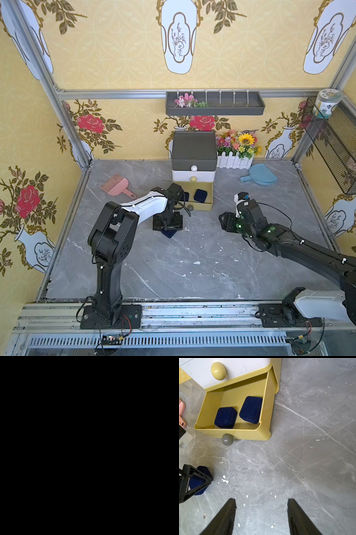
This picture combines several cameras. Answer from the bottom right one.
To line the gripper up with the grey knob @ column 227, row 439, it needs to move 78 millimeters left.
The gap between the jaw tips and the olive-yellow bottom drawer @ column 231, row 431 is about 162 millimeters.
